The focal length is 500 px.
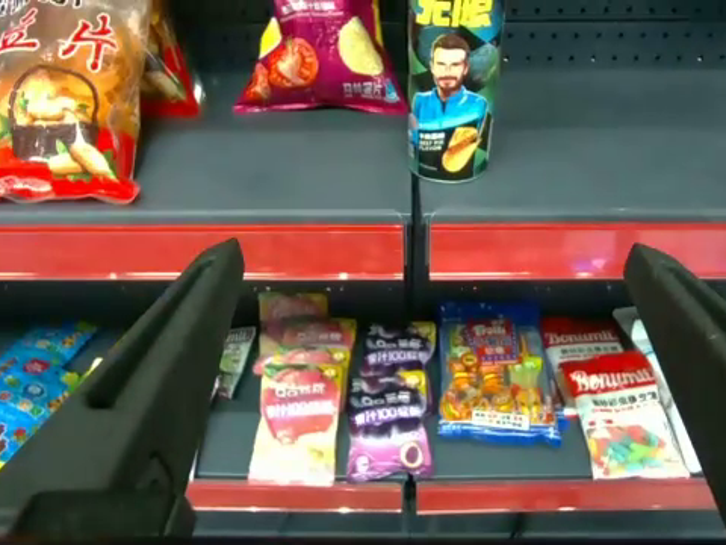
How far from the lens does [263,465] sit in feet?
2.09

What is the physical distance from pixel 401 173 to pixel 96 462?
0.35 meters

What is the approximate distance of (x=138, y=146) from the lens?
0.45 meters

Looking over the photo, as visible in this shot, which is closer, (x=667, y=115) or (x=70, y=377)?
(x=667, y=115)

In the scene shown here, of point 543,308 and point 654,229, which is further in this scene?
point 543,308

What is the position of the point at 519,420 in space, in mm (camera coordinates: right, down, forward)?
(205, 192, 633)

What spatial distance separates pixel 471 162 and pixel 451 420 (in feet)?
1.26

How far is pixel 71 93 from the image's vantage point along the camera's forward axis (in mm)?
383

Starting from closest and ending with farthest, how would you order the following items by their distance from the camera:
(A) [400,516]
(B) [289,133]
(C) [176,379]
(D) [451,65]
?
(C) [176,379], (D) [451,65], (B) [289,133], (A) [400,516]

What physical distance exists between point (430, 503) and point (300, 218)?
0.44 m

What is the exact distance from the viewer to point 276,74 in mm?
466

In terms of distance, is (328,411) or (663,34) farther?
(328,411)

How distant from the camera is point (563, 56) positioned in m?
0.55

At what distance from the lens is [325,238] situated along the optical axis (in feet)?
1.14

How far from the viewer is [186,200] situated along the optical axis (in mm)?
372

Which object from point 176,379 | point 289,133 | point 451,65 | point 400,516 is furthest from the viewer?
point 400,516

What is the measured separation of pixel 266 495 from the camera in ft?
2.08

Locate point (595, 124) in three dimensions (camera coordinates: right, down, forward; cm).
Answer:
(21.5, -13.7, 44.7)

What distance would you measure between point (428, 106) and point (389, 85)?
5.62 inches

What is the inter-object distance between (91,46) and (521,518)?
0.71m

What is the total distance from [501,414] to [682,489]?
0.24m

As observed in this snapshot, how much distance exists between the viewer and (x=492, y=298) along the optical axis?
0.79 m

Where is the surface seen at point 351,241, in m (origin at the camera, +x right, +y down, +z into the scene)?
(-0.007, -0.021, 0.346)
